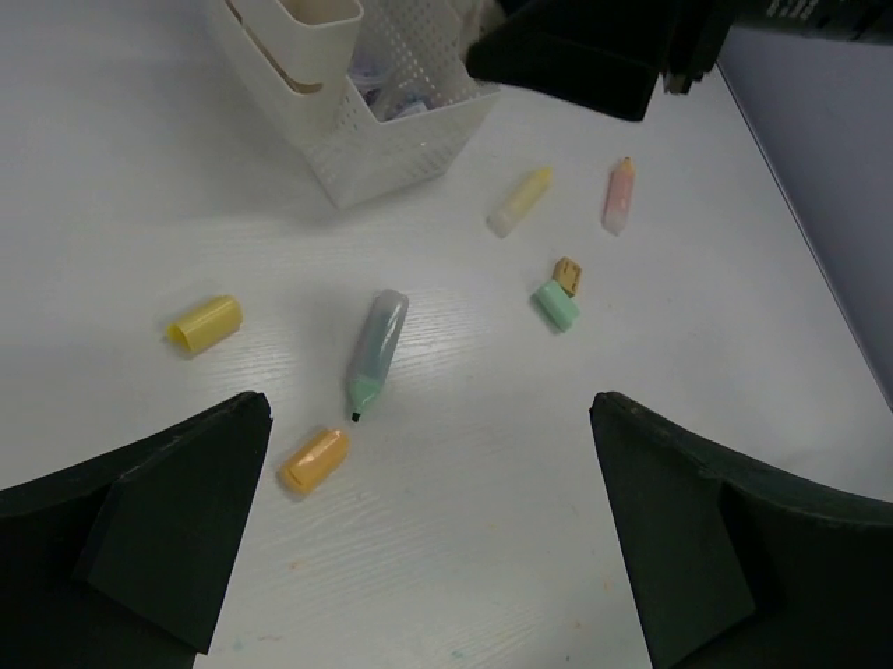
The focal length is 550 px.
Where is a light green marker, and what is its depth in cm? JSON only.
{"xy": [380, 337], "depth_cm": 39.4}
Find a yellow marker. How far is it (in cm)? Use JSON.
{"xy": [205, 326], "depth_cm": 33.7}
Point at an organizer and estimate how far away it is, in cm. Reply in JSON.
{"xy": [289, 49], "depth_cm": 30.5}
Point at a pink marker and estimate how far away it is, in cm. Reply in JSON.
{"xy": [618, 201], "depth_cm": 56.4}
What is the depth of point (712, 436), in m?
0.518
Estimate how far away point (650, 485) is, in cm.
10.9
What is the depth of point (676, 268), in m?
0.582
